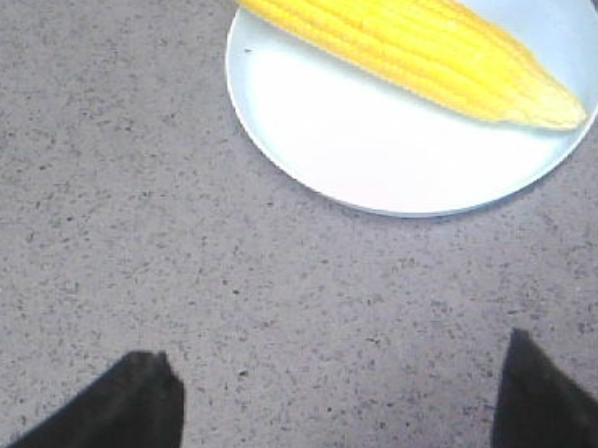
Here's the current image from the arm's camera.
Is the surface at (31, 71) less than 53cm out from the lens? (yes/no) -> Yes.
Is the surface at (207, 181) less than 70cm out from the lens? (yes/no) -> Yes.
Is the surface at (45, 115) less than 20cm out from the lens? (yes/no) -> No.
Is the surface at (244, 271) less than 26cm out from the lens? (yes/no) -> No.
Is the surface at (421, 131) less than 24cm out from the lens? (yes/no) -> No.
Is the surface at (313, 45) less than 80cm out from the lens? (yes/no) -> Yes.
